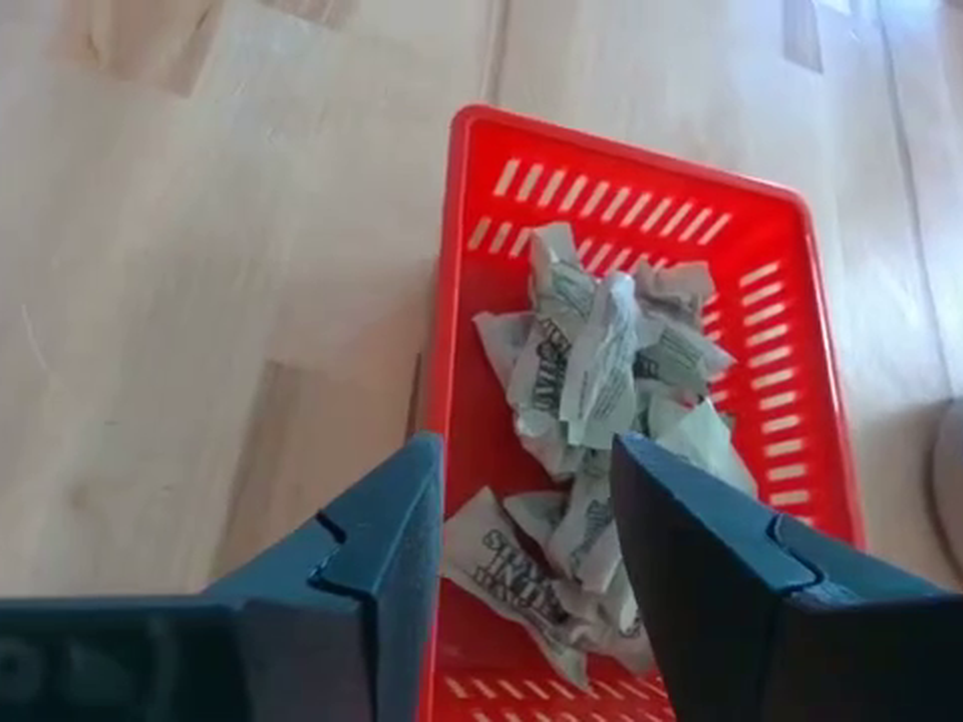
gripper translation to the shallow square red plastic bin near (665, 211): Right 4.5 cm, then up 2.7 cm, then forward 10.5 cm.
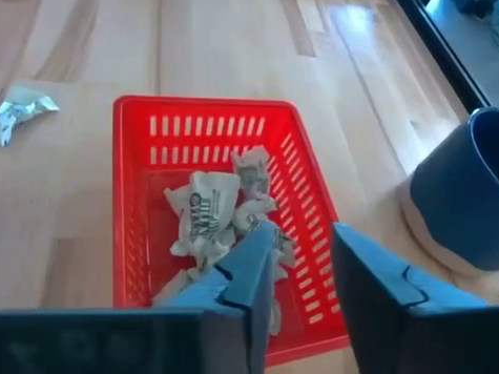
gripper translation to the shallow square red plastic bin near (178, 133): Left 7.5 cm, then up 0.8 cm, then forward 12.0 cm.
